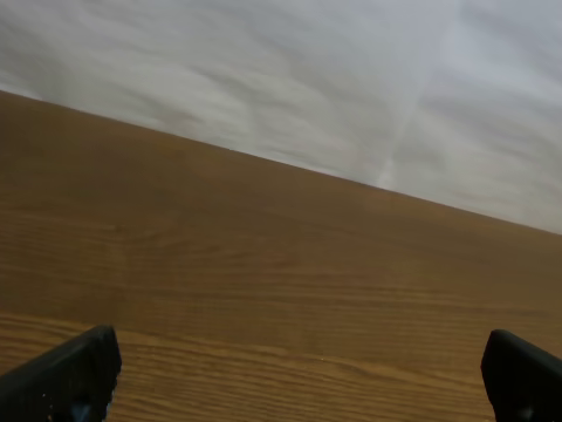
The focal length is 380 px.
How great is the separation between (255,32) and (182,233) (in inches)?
12.29

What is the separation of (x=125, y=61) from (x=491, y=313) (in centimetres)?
59.1

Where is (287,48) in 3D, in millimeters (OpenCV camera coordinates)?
(10, -235, 548)

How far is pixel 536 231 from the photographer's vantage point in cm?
72.7

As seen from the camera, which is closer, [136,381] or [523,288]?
[136,381]

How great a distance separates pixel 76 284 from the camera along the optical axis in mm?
313

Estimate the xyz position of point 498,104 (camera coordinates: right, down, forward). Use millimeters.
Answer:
(354, -173, 601)

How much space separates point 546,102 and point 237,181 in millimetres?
518

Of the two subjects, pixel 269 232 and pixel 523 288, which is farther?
pixel 523 288

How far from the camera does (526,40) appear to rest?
0.550 meters

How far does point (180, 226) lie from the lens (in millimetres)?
416

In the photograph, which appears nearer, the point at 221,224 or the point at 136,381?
the point at 136,381

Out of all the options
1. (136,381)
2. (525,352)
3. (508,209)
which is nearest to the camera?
(525,352)

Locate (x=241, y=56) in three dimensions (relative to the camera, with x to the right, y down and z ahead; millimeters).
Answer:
(-56, -223, 552)

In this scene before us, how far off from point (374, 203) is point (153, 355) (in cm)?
43.1

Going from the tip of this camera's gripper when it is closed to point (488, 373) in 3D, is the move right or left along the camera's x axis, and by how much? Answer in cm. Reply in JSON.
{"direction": "right", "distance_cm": 4.6}

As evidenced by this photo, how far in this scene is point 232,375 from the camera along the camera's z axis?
28.1 cm

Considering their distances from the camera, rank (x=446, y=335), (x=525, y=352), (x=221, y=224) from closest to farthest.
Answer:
(x=525, y=352) < (x=446, y=335) < (x=221, y=224)

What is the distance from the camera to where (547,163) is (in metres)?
0.661

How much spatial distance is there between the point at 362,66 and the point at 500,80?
0.224 metres

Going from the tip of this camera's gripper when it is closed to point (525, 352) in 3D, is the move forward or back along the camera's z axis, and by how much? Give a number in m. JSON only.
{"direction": "back", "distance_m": 0.019}

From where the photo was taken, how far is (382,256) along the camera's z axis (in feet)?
1.581

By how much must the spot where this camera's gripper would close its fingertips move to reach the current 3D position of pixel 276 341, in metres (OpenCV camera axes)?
(-0.007, 0.074, 0.224)

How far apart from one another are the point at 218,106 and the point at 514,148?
509 mm

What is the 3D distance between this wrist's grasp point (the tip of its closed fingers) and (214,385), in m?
0.202

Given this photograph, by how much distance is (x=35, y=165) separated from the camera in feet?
1.416

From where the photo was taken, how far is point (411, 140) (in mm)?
629
